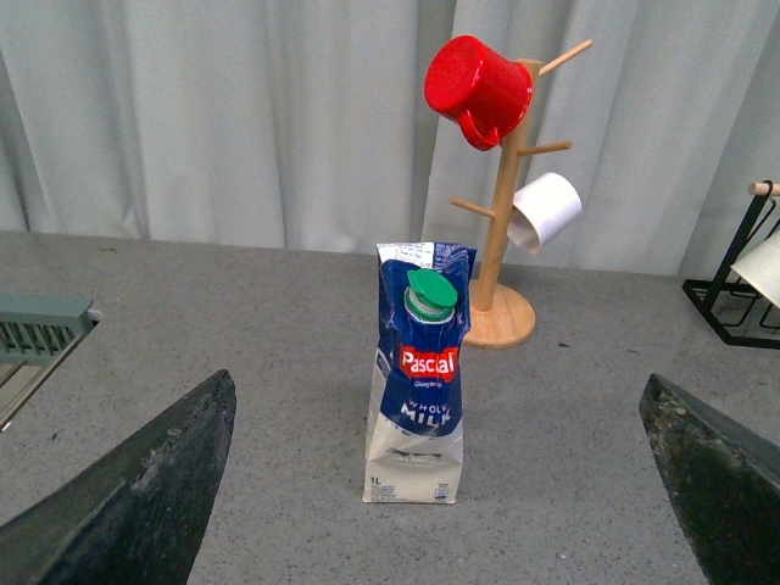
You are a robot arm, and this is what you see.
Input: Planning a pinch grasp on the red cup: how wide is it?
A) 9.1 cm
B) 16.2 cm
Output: A
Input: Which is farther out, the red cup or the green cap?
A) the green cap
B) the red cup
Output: B
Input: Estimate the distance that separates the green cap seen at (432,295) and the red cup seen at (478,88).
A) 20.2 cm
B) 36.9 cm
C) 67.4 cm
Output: A
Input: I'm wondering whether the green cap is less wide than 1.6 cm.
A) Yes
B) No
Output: B
